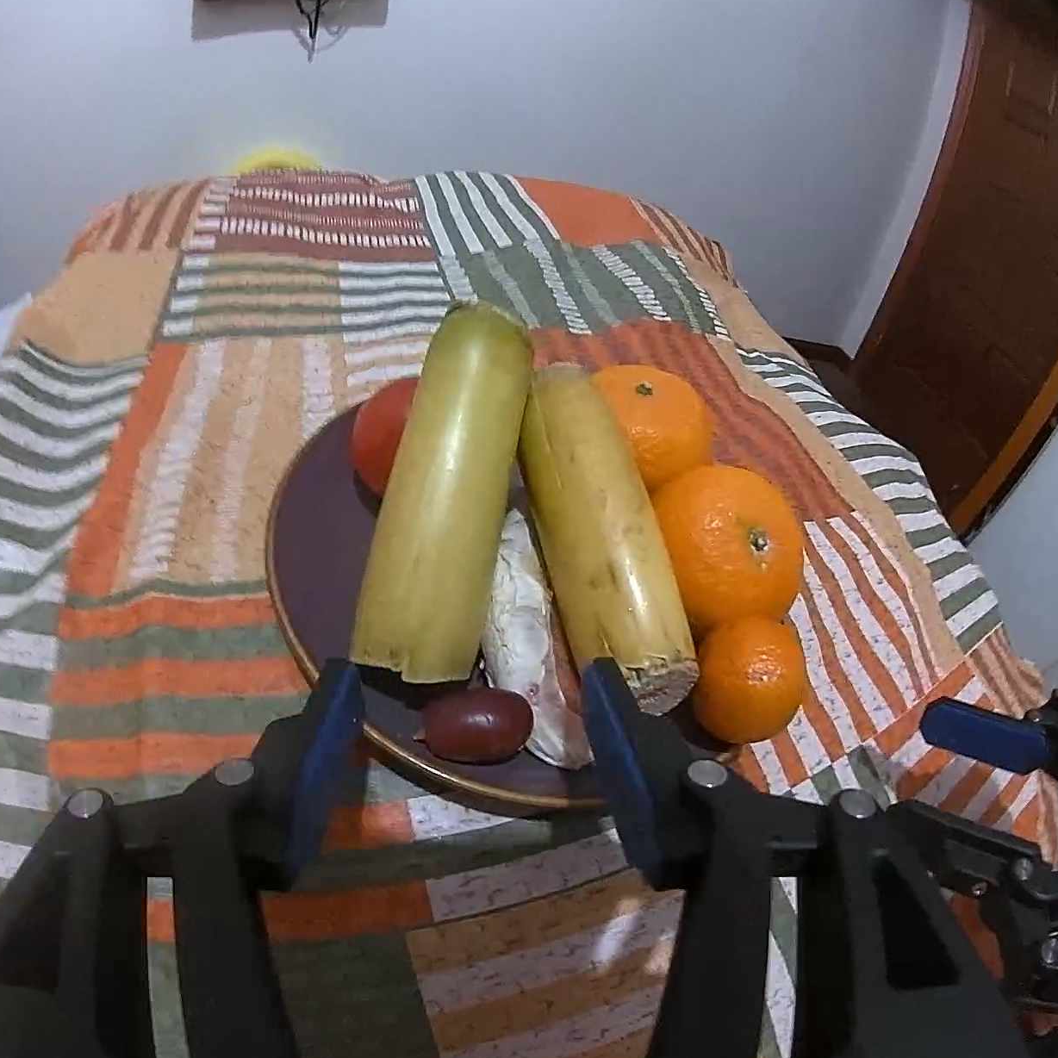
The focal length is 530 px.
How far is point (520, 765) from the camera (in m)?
0.130
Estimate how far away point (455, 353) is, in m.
0.147
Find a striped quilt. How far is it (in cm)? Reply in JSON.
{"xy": [29, 613], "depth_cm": 14.0}
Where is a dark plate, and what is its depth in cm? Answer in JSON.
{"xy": [321, 523], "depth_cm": 17.6}
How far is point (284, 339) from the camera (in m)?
0.290
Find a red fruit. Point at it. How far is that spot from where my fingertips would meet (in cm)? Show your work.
Where the fingertips would meet: pixel (473, 675), depth ~ 13.1 cm
Red fruit: pixel (378, 426), depth ~ 17.2 cm
Ahead = object depth - fingertip depth = 17.2 - 13.1 = 4.1 cm
Right of the fingertips ~ -3.2 cm
Down from the fingertips ~ -7.2 cm
Total distance = sqrt(ahead**2 + right**2 + down**2) = sqrt(4.1**2 + (-3.2)**2 + (-7.2)**2) = 8.9 cm
